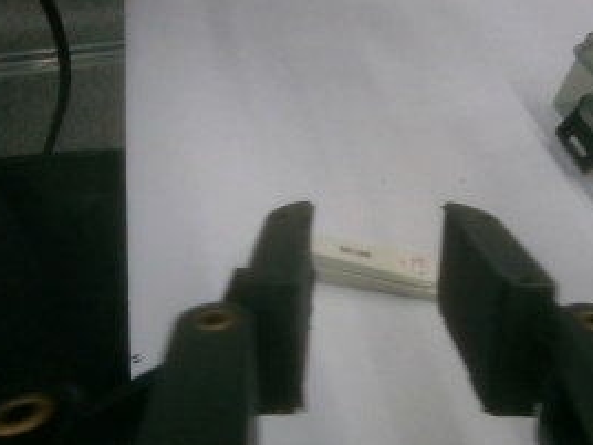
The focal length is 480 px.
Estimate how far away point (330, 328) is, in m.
0.168
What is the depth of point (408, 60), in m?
0.265
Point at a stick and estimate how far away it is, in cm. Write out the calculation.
Pixel: (375, 260)
Edges: (370, 288), (377, 247)
Span in pixels = √((377 - 370)² + (288 - 247)²) = 42 px
True span ≈ 1.6 cm
Distance from the camera = focal length × true span / span in pixels = 480 × 1.6 / 42 = 18.3 cm
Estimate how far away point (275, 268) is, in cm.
7.7
